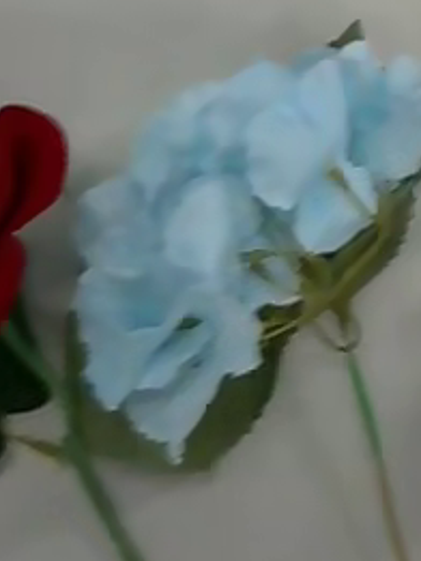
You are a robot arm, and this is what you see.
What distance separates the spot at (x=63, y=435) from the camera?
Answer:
31.7 cm
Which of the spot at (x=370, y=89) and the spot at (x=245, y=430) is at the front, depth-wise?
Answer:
the spot at (x=370, y=89)
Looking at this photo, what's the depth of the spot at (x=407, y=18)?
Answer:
36.2 cm
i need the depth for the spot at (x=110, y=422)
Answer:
32.1 cm
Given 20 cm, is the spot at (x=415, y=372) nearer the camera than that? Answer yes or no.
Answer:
no
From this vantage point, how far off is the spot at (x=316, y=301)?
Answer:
30.0 cm
